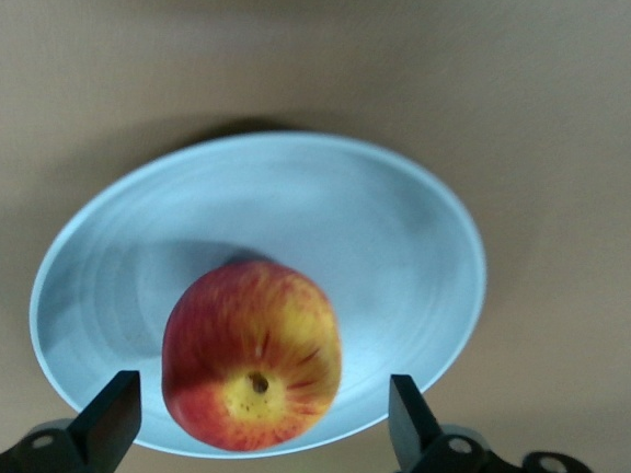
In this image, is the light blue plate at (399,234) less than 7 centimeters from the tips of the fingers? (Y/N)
N.

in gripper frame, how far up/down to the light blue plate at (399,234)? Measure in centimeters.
6.2 centimeters up.

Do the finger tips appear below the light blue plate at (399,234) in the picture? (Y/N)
Y.

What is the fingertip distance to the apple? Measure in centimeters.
About 3.2 centimeters.

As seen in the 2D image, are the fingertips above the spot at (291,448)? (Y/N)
Y.

